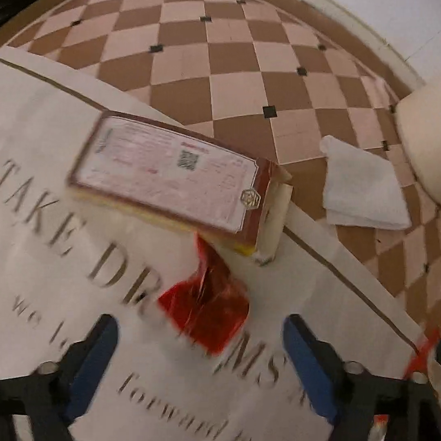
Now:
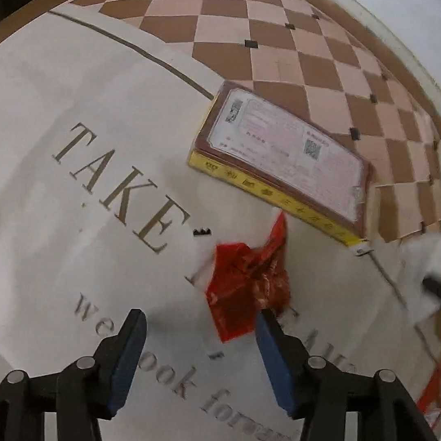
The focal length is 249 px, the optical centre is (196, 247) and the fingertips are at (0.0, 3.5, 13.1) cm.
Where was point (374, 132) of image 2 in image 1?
[299, 105]
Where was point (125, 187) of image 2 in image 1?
[38, 207]
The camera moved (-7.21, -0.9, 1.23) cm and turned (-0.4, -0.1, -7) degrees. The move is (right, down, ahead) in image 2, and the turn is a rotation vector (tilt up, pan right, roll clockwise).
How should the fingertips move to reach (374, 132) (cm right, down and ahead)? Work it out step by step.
In image 1: (299, 105)
Lens distortion: too large to triangulate
Depth ≈ 20.0 cm
Right of the camera ≈ 19.5 cm
Down from the camera ≈ -12.6 cm
From the fingertips = (right, down, depth) − fingertips = (19.5, -12.6, 20.0) − (0.0, 3.5, 13.1) = (19.5, -16.1, 6.9) cm
Is that point where the fingertips would close? no
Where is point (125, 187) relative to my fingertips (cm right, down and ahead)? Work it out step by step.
In image 1: (38, 207)
Lens distortion: too large to triangulate
Depth ≈ 15.6 cm
Right of the camera ≈ -4.7 cm
Down from the camera ≈ -3.9 cm
From the fingertips = (right, down, depth) − fingertips = (-4.7, -3.9, 15.6) − (0.0, 3.5, 13.1) = (-4.7, -7.4, 2.5) cm
Is that point where the fingertips would close? no
